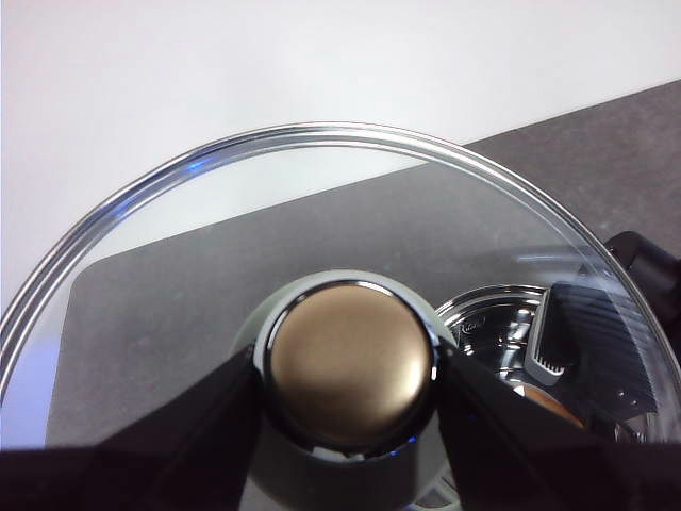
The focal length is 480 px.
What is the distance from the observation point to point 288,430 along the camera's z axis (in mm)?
101

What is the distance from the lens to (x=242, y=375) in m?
0.106

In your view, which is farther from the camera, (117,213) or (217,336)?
(217,336)

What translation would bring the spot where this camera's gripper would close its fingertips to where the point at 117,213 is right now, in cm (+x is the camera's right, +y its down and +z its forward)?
(-7.7, -4.1, 2.8)

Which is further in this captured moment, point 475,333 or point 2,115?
point 2,115

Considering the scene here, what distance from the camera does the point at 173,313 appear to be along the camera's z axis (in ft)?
2.479

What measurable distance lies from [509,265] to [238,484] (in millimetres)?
661

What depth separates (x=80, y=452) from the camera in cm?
5.5

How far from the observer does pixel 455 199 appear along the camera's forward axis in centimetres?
83.0

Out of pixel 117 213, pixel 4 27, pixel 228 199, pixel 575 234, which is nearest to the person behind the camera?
pixel 117 213

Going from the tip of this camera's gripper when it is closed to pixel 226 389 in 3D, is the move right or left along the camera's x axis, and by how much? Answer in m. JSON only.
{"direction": "left", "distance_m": 0.025}

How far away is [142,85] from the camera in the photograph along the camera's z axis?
69.2 centimetres

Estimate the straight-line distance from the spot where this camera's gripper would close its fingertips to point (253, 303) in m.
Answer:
0.633

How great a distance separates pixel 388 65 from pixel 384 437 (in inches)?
30.10

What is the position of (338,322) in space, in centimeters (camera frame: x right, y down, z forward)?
(-0.2, 1.5, 10.8)

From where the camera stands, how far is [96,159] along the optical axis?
75.0 centimetres

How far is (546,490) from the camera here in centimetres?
7.0

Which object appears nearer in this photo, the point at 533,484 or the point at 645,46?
the point at 533,484

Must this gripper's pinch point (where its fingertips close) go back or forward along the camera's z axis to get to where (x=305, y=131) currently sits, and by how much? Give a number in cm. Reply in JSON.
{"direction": "forward", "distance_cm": 4.5}

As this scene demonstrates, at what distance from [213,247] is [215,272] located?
2.29 inches

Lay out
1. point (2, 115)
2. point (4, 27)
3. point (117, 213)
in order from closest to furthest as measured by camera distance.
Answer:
point (117, 213), point (4, 27), point (2, 115)

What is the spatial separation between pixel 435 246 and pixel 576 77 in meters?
0.440

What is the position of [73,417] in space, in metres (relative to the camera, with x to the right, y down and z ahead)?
(-0.374, 0.221, 0.662)

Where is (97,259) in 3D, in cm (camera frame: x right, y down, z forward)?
(-44.8, 0.6, 86.7)

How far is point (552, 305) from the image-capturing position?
331 millimetres

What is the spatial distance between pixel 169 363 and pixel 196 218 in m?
0.283

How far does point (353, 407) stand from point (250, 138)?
0.358 ft
